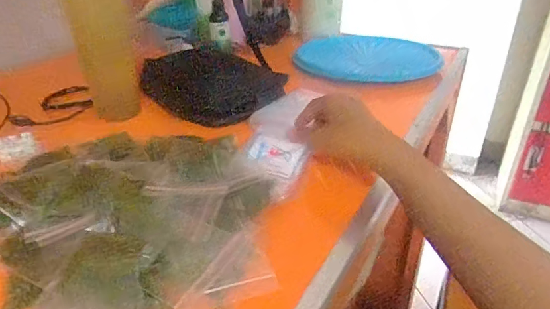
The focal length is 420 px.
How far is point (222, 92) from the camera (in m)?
0.573
